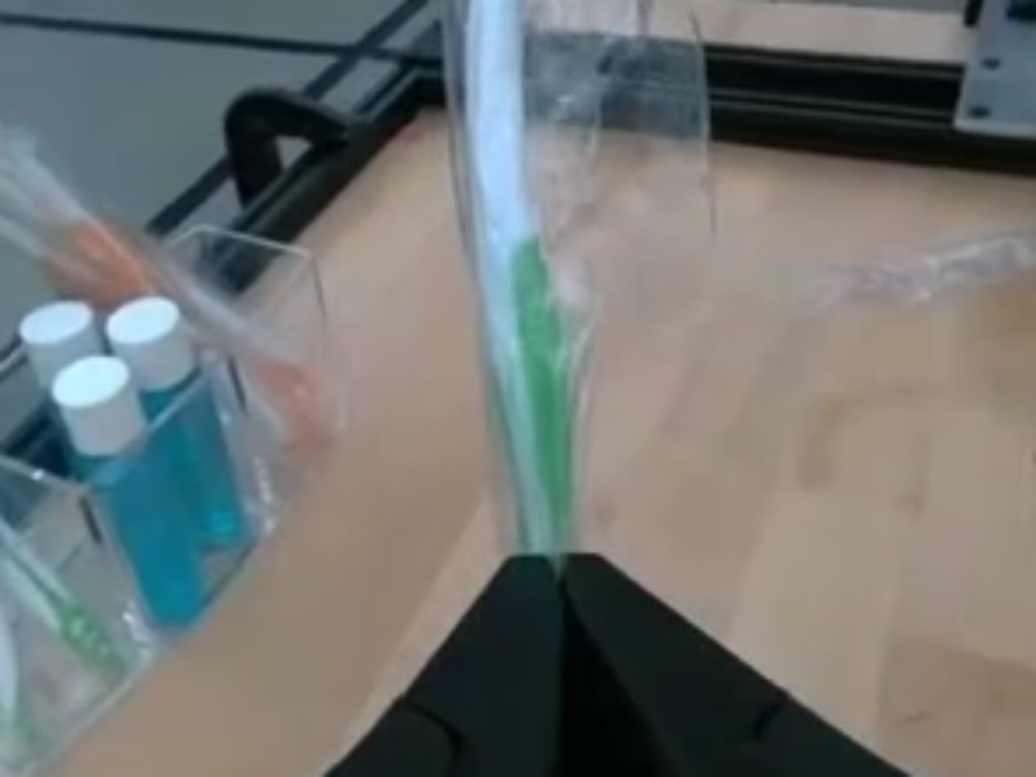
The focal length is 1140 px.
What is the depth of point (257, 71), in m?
2.748
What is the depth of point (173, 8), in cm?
313.7
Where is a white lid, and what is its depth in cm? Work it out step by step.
Pixel: (92, 390)
Endpoints: (79, 361), (120, 450)
Span in the image = sqrt((120 - 79)^2 + (450 - 361)^2) = 98 px
Physical span ≈ 2.8 cm
Depth = focal length * physical span / span in the image = 1140 * 2.8 / 98 = 32.6 cm
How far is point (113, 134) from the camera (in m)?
2.578
